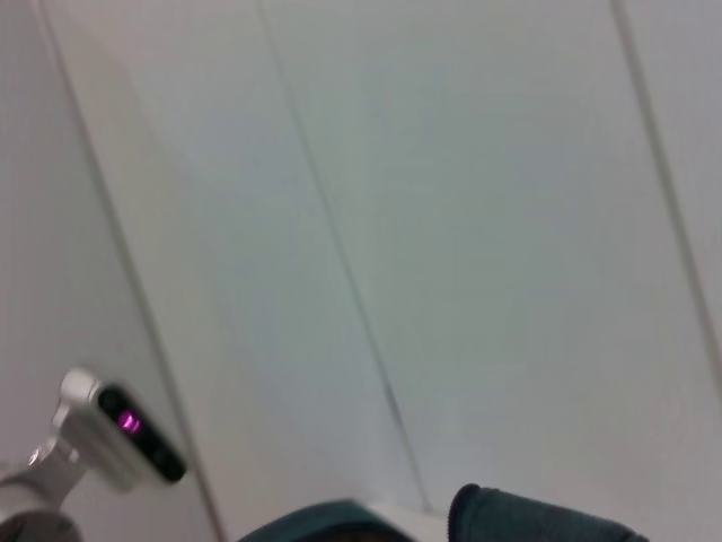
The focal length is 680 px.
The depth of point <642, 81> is 41.4 cm.
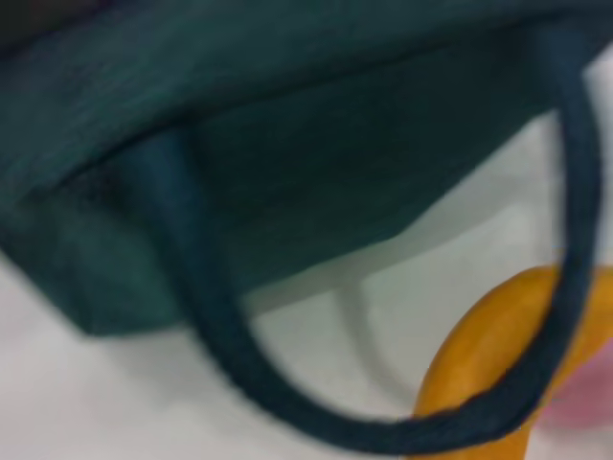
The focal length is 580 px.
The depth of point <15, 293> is 32.8 cm.
